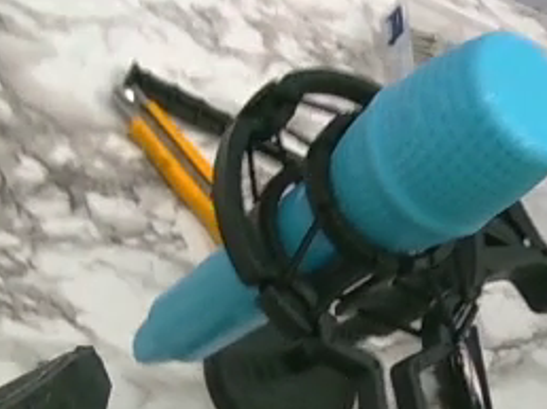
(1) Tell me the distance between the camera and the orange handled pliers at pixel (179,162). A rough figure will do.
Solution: 22 inches
